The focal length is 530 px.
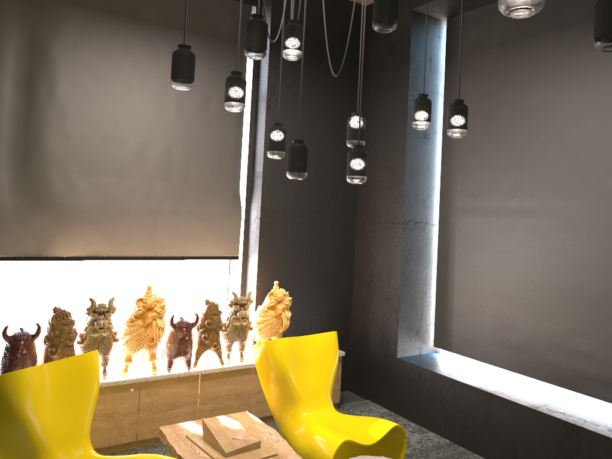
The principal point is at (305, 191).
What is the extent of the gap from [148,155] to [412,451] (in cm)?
315

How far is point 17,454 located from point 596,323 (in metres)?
3.69

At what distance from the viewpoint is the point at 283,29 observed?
319 centimetres

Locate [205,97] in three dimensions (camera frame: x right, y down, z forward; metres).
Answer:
(-0.90, -0.85, 4.75)

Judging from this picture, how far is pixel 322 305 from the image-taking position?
16.9ft

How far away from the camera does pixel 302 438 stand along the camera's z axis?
3439 millimetres

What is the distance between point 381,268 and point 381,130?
4.37ft

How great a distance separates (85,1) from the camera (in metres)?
4.19

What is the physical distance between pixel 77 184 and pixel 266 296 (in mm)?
1880

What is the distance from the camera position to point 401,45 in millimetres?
4990

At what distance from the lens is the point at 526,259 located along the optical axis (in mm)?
4227

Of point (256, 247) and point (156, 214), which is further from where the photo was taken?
point (256, 247)

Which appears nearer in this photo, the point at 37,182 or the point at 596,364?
the point at 596,364

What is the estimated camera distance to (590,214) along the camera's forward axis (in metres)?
3.82

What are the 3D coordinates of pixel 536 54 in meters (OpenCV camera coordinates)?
(1.87, -1.11, 4.27)

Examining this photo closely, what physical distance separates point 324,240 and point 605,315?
245 centimetres

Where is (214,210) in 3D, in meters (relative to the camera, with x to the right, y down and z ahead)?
(-0.82, 0.17, 4.78)

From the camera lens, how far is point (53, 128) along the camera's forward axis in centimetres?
404

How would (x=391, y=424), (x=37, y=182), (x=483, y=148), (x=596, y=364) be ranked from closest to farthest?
(x=391, y=424)
(x=596, y=364)
(x=37, y=182)
(x=483, y=148)

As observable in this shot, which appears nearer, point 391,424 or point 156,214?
point 391,424

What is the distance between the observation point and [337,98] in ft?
17.3

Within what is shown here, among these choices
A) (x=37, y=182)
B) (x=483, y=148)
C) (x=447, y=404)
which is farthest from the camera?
(x=483, y=148)

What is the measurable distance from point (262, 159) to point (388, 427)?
2494mm
